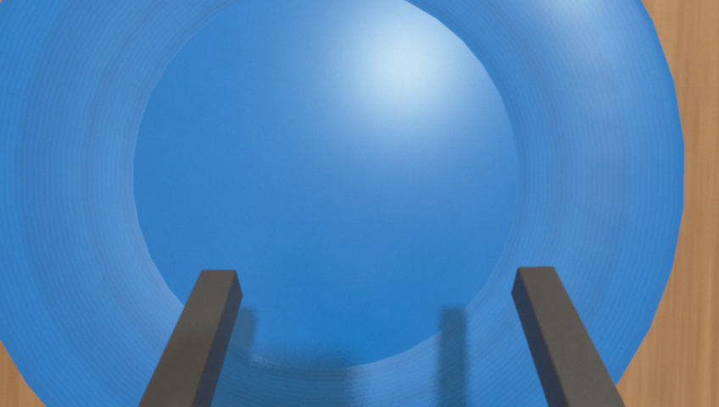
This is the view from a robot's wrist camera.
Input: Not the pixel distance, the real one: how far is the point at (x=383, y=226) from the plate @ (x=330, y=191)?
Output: 0.026 meters
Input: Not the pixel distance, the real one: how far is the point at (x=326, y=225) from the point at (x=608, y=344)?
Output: 0.116 meters
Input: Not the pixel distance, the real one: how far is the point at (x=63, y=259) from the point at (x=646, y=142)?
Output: 0.226 meters
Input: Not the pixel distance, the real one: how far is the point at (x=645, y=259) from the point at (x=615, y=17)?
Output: 0.091 meters
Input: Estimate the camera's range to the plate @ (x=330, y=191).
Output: 0.181 meters
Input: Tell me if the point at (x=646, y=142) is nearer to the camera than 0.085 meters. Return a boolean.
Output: false
